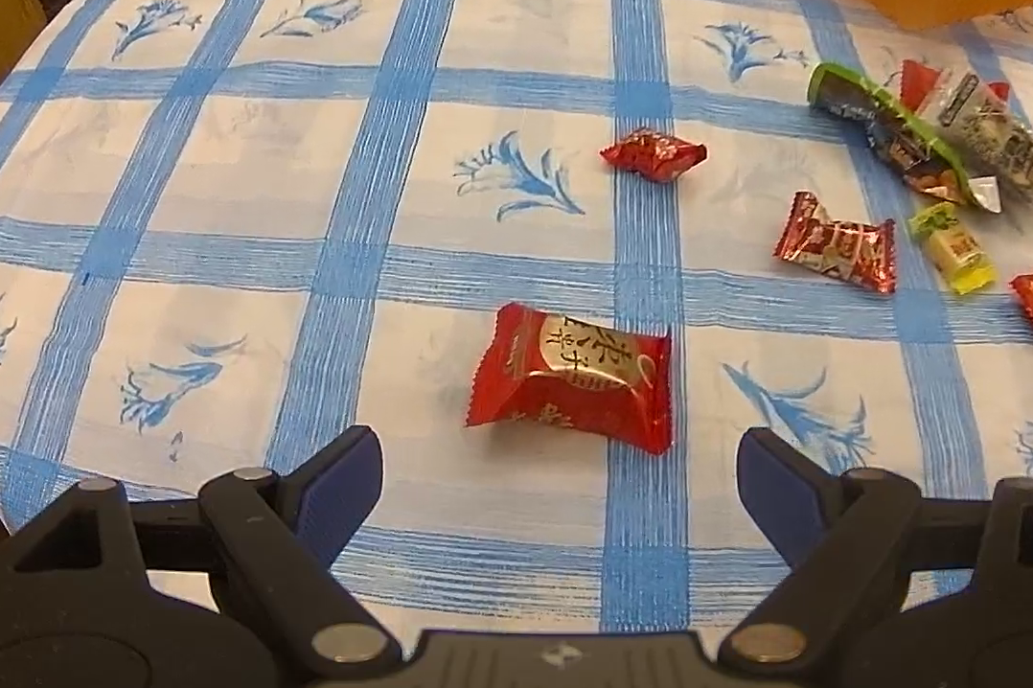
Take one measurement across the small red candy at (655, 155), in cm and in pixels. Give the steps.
Physical size ≈ 3.7 cm
Endpoints: (612, 144), (692, 166)
Apparent size = √((692 - 612)² + (166 - 144)²) = 83 px
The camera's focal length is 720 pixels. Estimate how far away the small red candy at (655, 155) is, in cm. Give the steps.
Depth = focal length × physical size / apparent size = 720 × 3.7 / 83 = 32.1 cm
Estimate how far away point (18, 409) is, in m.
0.227
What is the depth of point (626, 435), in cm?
23.2
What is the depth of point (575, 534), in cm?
22.4
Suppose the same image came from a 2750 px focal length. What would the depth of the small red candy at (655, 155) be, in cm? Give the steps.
Depth = focal length × physical size / apparent size = 2750 × 3.7 / 83 = 122.6 cm
